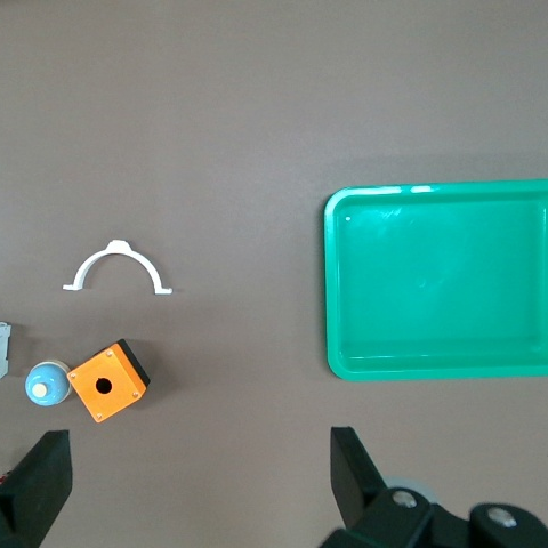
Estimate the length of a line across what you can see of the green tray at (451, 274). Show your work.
Real span ≈ 26.2 cm
Edge pixels: (449, 183), (454, 377)
Span in the image = √((454 − 449)² + (377 − 183)²) = 194 px
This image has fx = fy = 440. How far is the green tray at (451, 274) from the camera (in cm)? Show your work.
Distance = focal length × real span ÷ span in the image = 440 × 26.2 ÷ 194 = 59.4 cm
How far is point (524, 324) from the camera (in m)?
0.61
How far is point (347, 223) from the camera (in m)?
0.61
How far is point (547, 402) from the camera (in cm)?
62.4
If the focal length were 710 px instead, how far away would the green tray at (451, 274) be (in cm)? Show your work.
Distance = focal length × real span ÷ span in the image = 710 × 26.2 ÷ 194 = 95.9 cm
